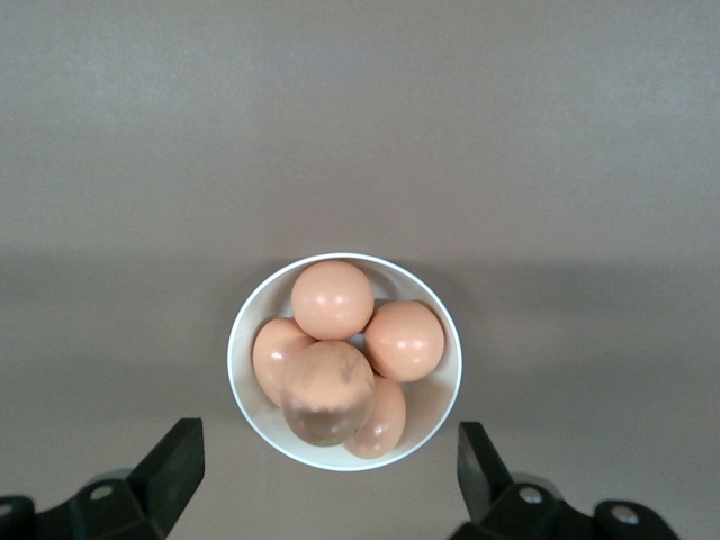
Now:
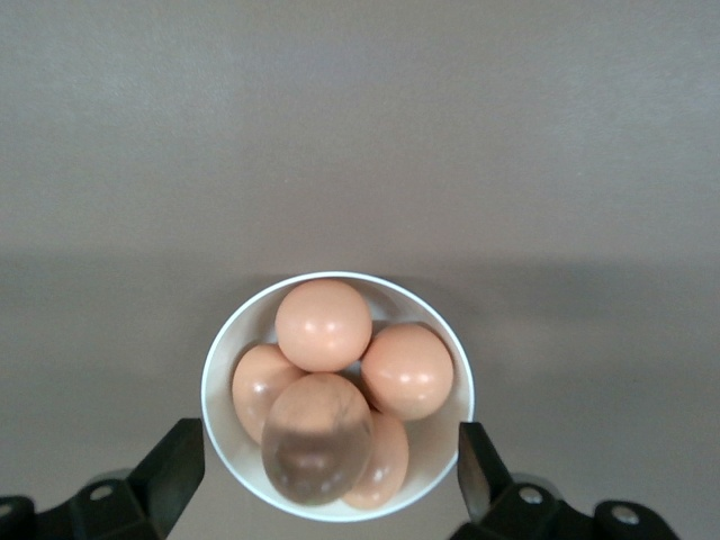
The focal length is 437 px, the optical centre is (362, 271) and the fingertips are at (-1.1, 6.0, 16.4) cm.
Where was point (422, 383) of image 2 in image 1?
[417, 348]
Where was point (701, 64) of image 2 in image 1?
[663, 73]
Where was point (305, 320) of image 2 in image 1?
[317, 294]
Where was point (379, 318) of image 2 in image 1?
[381, 297]
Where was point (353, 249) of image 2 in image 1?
[358, 235]
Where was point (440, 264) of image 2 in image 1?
[435, 250]
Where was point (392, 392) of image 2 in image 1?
[390, 356]
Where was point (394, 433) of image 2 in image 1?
[393, 393]
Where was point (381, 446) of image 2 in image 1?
[382, 404]
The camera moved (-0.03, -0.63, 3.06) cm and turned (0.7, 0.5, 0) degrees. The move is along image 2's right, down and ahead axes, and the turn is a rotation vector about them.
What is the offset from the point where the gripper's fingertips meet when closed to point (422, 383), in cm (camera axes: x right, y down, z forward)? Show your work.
Same point in image 1: (417, 348)
Lens distortion: small
With the camera's turn undone = (417, 348) rotated by (-0.7, -0.5, 0) degrees = (413, 353)
Disparity in y = 353 - 383 = -30 px
Pixels from centre = 353 - 271 = 82 px
Depth = (focal length * move down - pixels from centre * move ahead) / disparity = (437 * (-0.63) - 82 * 3.06) / (-30) = (-275.31 - 250.92) / (-30) = -526.23 / (-30) = 17.5 cm
Right of the camera = (x - centre x) * depth / focal length = (422 - 362) * 17.5 / 437 = 2.4 cm
Down from the camera = (y - centre y) * depth / focal length = (383 - 271) * 17.5 / 437 = 4.5 cm
Offset = (right, down, depth) - fingertips = (2.4, 4.5, 17.5) - (-1.1, 6.0, 16.4) = (3.5, -1.5, 1.1) cm
Between the fingers? maybe
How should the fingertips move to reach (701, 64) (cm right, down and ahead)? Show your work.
Same point in image 1: (663, 73)
Lens distortion: small
With the camera's turn undone = (663, 73) rotated by (-0.7, -0.5, 0) degrees = (656, 81)
Disparity in x = 656 - 701 = -45 px
Pixels from centre = 656 - 362 = 294 px
Depth = (focal length * move right - pixels from centre * move ahead) / disparity = (437 * (-0.03) - 294 * 3.06) / (-45) = (-13.11 - 899.64) / (-45) = -912.75 / (-45) = 20.3 cm
Right of the camera: about 15.9 cm
Down from the camera: about -9.7 cm
Offset = (right, down, depth) - fingertips = (15.9, -9.7, 20.3) - (-1.1, 6.0, 16.4) = (17.0, -15.7, 3.9) cm
Between the fingers? no
